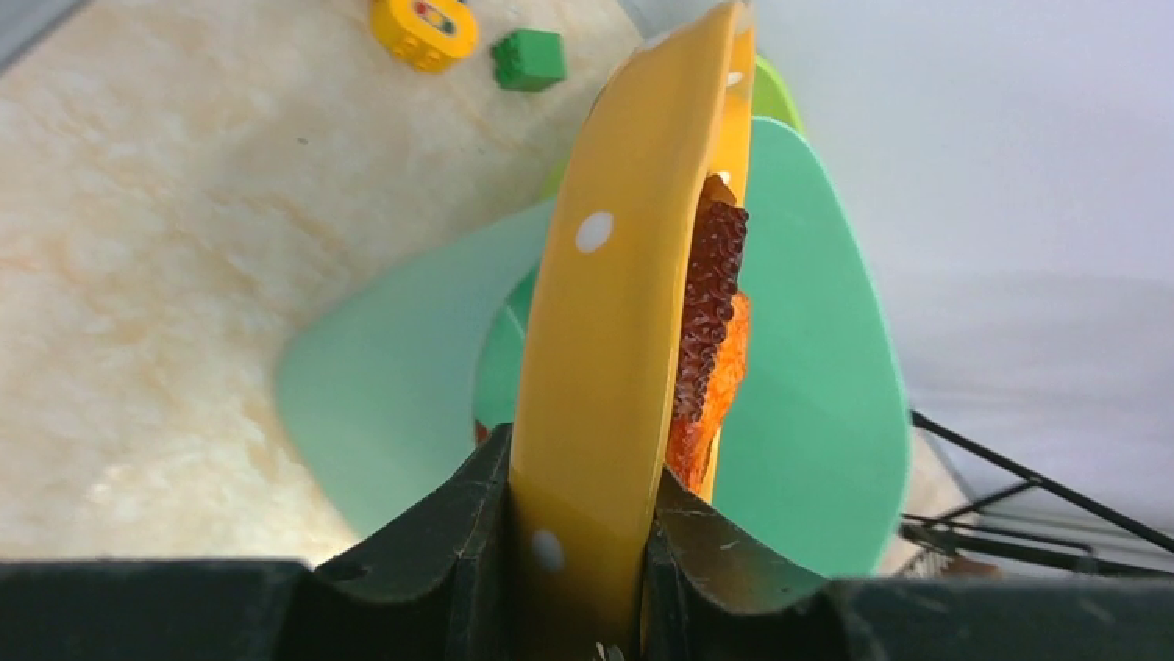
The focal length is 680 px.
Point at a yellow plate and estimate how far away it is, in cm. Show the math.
Location: (665, 133)
Edge pixels: (529, 317), (677, 352)
Size in the image = √((677 - 529)² + (352 - 317)²) = 152 px
Real size ≈ 2.4 cm
Depth = focal length · real size / size in the image = 680 · 2.4 / 152 = 10.7 cm
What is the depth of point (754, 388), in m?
0.380
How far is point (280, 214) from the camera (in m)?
0.397
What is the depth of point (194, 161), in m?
0.369
